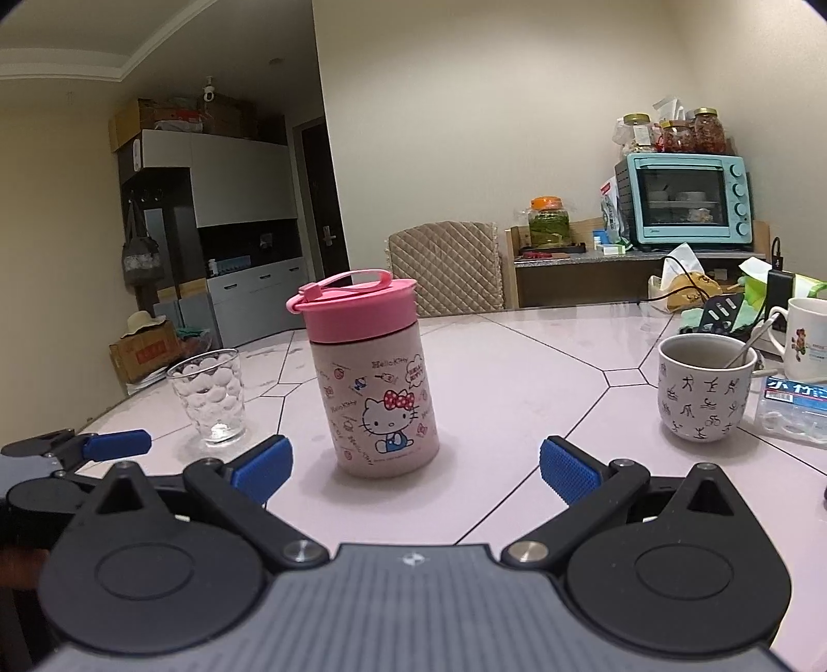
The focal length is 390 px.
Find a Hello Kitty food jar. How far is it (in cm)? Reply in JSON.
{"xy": [363, 330], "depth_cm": 24.4}
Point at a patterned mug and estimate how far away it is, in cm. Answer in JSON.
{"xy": [702, 397], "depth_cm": 20.5}
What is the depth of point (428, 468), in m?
0.283
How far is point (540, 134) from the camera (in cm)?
120.2
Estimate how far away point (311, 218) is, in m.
3.104
